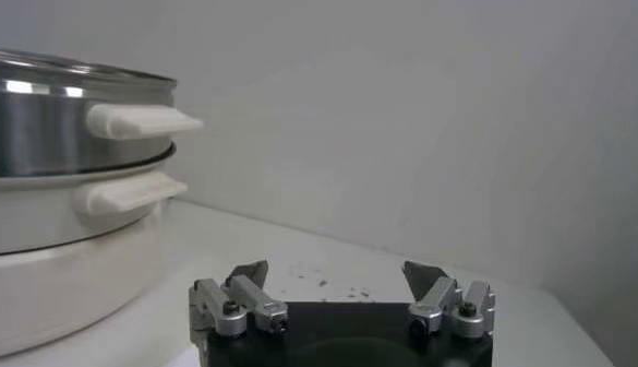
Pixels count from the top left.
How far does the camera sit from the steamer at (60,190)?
26.0 cm
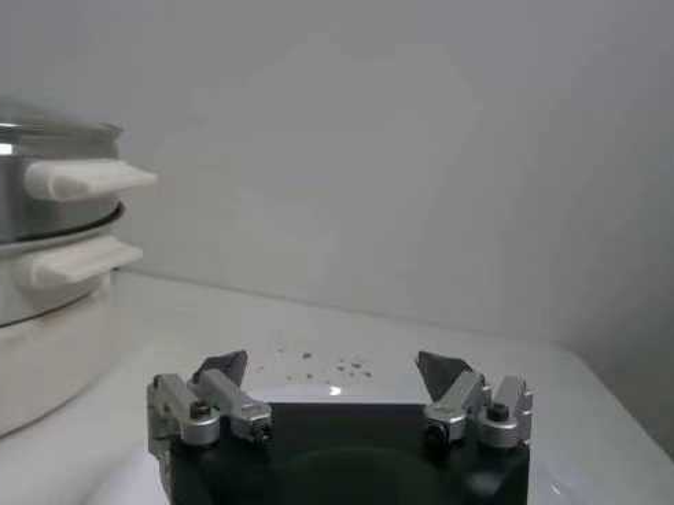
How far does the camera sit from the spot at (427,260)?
59.3 cm
